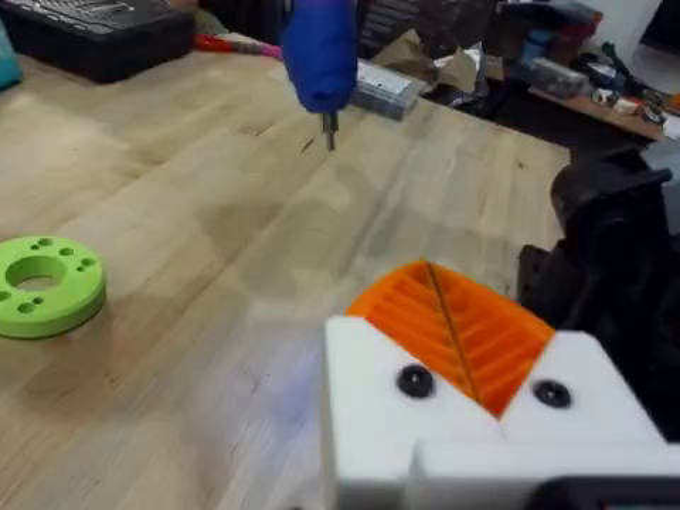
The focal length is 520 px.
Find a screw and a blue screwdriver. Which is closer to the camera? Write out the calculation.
Screw: at (414, 377), depth ~ 11.2 cm
Blue screwdriver: at (320, 20), depth ~ 27.3 cm
Comparison: 11.2 < 27.3
Closer: screw
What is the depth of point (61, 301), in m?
0.34
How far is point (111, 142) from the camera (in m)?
0.56
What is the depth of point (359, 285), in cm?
45.3
